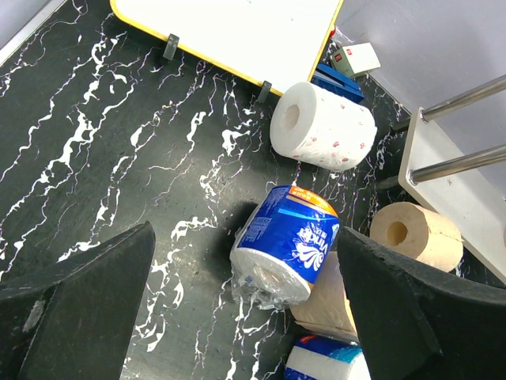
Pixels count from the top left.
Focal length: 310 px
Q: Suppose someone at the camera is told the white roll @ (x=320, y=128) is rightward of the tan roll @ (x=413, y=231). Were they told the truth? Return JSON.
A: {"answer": "no"}
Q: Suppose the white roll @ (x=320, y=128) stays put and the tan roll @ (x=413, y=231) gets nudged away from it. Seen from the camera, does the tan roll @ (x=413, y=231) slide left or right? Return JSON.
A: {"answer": "right"}
